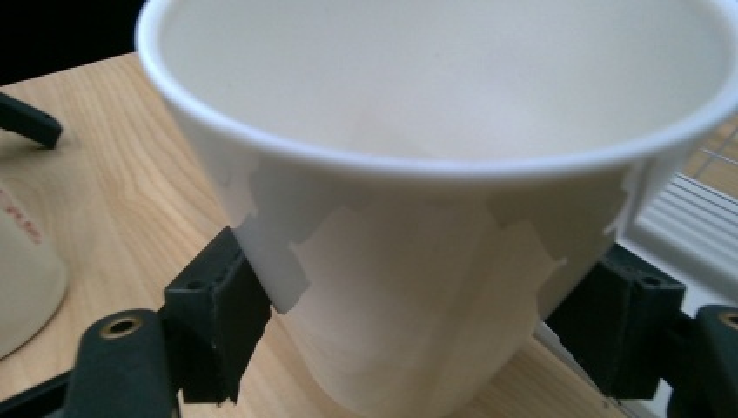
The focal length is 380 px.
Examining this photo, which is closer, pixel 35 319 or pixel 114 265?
pixel 35 319

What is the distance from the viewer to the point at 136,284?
0.194 m

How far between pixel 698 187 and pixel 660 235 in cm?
5.7

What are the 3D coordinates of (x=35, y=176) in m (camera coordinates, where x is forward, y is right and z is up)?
(0.251, -0.223, 0.021)

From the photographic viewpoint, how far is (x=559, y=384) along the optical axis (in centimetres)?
16.3

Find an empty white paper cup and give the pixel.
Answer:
(436,216)

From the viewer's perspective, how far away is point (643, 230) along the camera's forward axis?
0.661 feet

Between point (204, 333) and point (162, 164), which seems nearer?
point (204, 333)

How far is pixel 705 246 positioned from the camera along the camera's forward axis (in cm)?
19.5

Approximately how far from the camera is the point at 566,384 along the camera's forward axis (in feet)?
0.534

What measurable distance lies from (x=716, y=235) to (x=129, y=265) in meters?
0.313

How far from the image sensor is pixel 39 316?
17.5 cm

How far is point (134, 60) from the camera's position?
0.363 meters

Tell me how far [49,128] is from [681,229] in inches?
15.72

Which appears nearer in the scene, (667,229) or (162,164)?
(667,229)

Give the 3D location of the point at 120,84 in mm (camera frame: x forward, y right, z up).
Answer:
(332, -219, 110)

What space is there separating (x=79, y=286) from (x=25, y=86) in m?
0.253

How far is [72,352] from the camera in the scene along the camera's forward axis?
0.563ft
